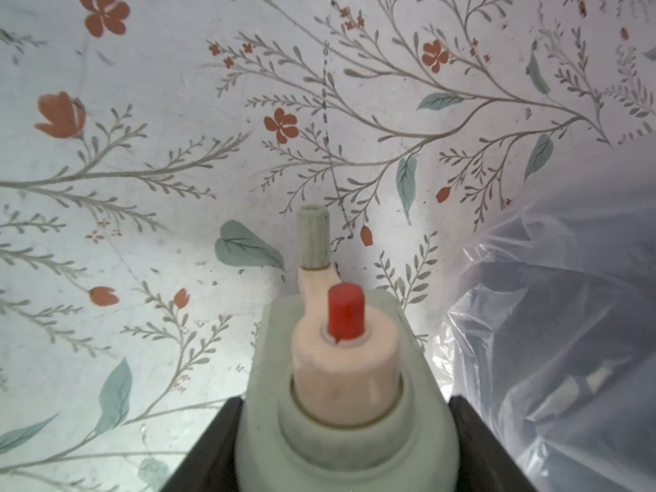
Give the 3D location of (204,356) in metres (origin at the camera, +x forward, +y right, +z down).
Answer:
(0.154, -0.054, 0.046)

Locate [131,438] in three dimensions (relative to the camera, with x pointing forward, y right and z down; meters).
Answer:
(0.151, -0.083, 0.076)

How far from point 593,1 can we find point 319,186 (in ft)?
0.699

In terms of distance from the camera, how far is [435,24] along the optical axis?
162 millimetres

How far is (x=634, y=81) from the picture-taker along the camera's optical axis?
20.3 centimetres

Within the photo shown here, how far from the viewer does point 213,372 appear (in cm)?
15.5

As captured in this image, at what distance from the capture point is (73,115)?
13.2 centimetres

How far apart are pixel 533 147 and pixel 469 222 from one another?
0.204ft

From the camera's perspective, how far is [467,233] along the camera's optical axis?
0.180 m

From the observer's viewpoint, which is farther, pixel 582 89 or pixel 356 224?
pixel 582 89

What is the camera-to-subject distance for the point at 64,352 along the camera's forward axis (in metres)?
0.141

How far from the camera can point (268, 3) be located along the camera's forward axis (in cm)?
14.3

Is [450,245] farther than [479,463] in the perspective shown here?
Yes

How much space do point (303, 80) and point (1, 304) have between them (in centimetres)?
14.5

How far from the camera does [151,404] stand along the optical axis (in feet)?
0.495

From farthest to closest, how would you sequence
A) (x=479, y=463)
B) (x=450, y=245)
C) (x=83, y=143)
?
1. (x=450, y=245)
2. (x=83, y=143)
3. (x=479, y=463)

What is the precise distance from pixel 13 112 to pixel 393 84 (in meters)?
0.154

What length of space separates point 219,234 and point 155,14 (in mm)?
87

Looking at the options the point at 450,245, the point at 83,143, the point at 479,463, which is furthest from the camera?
the point at 450,245

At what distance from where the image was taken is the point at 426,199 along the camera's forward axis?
0.562ft

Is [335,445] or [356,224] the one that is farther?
[356,224]

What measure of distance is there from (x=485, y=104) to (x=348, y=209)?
98 millimetres

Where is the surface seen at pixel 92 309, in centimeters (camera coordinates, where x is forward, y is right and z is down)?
(14.1, -9.4, 2.3)
